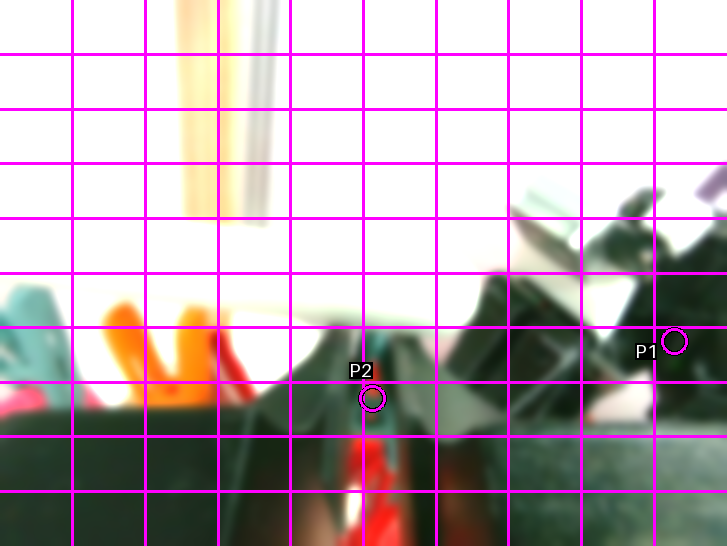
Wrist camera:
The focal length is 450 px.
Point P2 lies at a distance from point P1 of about 7.7 in.
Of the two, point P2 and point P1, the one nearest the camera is point P2.
